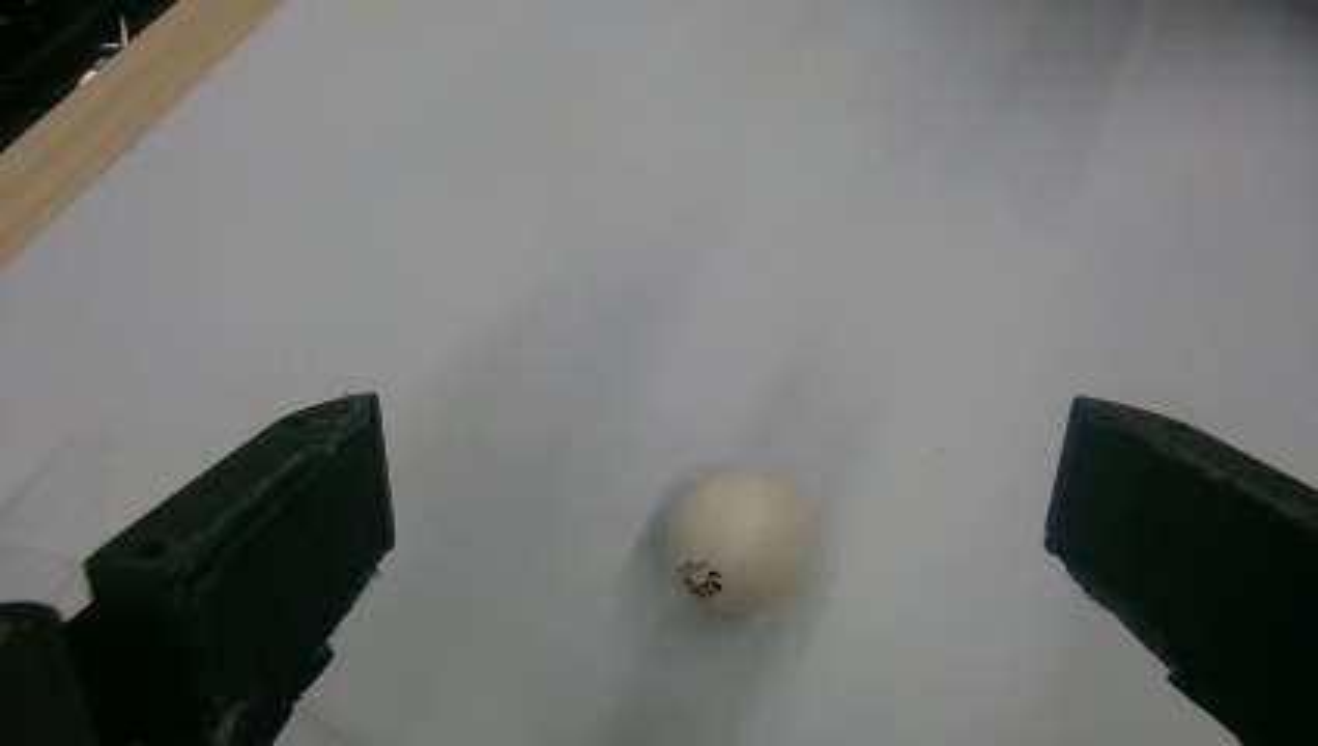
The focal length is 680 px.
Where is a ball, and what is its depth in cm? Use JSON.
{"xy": [741, 539], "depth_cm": 17.5}
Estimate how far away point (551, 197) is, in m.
0.281
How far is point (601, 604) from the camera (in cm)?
20.7
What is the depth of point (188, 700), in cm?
5.5
